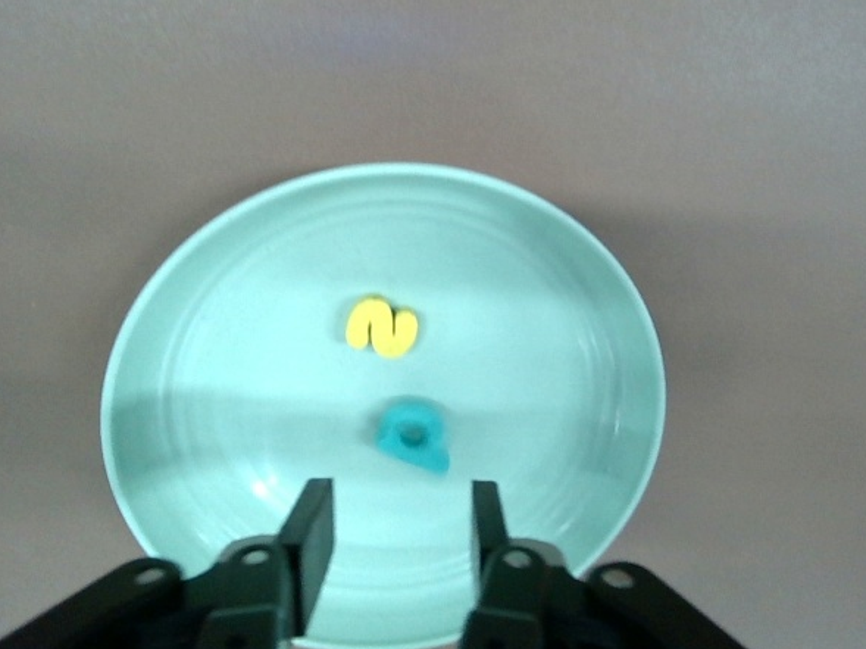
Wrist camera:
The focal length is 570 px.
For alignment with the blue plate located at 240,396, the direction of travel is left.
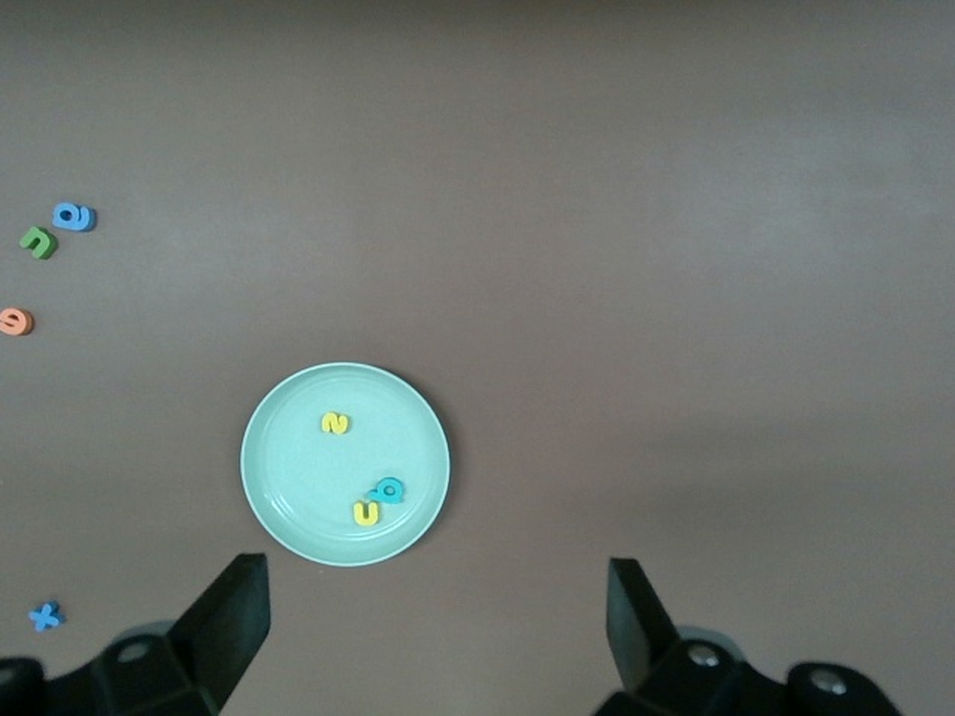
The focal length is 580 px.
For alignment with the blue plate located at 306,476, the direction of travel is left.
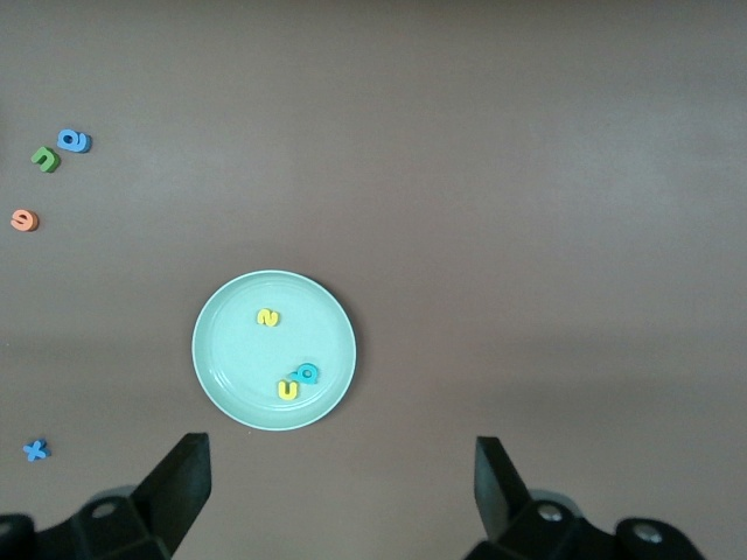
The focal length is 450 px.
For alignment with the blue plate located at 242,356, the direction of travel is left.
